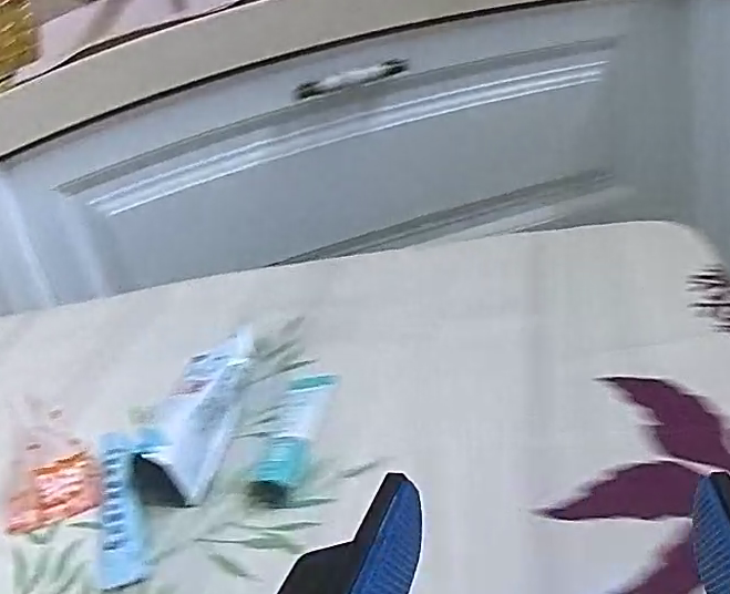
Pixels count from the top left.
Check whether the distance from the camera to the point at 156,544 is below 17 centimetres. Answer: nope
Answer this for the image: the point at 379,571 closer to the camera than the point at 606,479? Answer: yep
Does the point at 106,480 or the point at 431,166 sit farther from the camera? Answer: the point at 431,166
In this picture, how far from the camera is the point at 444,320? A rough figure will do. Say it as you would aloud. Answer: thirty-six centimetres
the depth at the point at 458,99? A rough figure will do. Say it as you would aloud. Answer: seventy-three centimetres
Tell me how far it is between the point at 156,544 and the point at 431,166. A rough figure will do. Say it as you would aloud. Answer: fifty-seven centimetres
